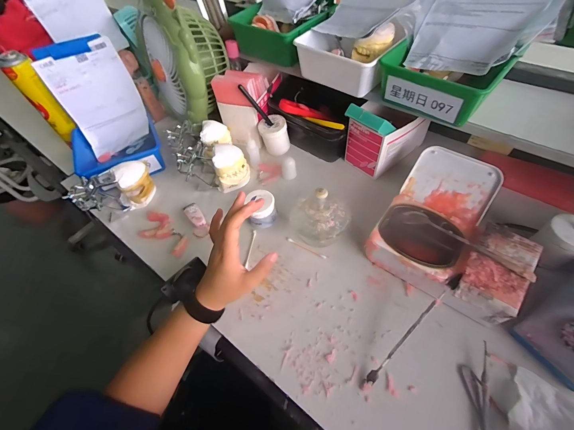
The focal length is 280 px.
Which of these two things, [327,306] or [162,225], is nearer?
[327,306]

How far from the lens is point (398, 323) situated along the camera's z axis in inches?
15.05

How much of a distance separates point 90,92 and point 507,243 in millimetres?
790

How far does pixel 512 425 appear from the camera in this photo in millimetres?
290

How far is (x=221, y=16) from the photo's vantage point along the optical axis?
0.62m

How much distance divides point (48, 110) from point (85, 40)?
0.544 ft

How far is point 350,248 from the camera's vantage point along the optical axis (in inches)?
18.16

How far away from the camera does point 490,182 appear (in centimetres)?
43.0

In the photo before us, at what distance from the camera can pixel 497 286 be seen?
0.34 m

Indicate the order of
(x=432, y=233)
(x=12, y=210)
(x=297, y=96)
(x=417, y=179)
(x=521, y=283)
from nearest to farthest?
(x=521, y=283) < (x=432, y=233) < (x=417, y=179) < (x=297, y=96) < (x=12, y=210)

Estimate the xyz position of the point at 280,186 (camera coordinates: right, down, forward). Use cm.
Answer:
(-1.3, -5.5, 55.1)

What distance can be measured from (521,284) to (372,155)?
0.28 metres

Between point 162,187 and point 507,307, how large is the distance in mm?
588

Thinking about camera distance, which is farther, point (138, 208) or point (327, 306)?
point (138, 208)

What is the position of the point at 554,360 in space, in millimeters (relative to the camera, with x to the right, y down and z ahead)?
(303, 165, 321)

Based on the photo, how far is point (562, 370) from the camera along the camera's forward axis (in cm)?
31.3

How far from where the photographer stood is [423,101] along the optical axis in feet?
1.35

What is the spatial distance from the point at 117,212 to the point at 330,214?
400 millimetres

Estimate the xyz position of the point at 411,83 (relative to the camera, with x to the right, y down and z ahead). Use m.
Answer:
(0.179, -0.188, 0.405)

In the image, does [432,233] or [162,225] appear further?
[162,225]

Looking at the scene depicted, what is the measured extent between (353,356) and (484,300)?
0.561ft

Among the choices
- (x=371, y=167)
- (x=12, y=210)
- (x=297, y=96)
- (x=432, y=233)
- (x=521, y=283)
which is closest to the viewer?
(x=521, y=283)

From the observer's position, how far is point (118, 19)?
67.8cm
